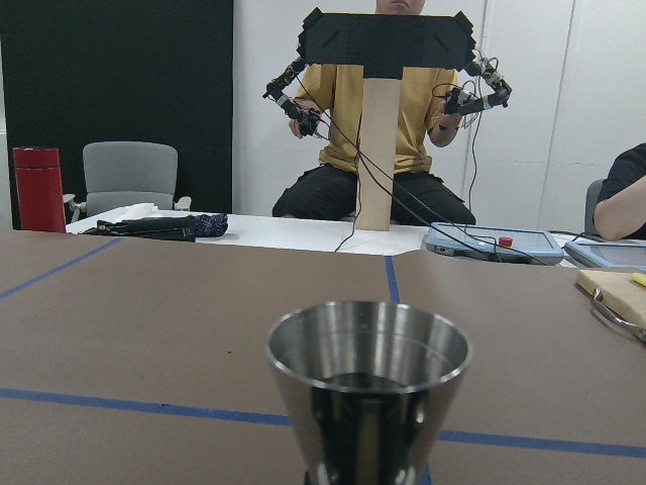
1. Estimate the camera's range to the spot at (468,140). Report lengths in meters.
2.460 meters, roughly.
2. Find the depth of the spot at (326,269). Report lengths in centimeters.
Depth: 61.2 centimeters.
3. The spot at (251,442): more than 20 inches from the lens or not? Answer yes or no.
no
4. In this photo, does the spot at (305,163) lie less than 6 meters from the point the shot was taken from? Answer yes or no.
yes
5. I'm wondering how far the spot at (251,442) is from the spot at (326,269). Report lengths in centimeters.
34.3 centimeters or so.
